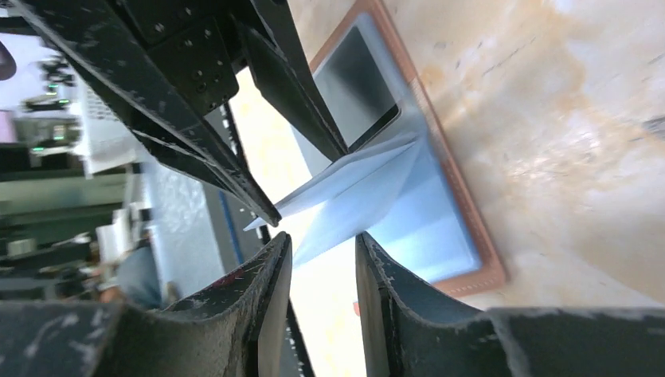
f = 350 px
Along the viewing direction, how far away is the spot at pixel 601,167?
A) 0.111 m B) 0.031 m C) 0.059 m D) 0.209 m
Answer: A)
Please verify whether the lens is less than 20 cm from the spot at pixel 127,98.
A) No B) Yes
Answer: B)
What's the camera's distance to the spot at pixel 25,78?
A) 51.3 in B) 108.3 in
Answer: B)
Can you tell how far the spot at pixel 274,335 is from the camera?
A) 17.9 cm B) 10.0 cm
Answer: B)
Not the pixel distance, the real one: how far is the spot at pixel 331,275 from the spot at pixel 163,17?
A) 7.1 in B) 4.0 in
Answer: A)
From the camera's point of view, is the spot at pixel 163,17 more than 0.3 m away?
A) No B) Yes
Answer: A)
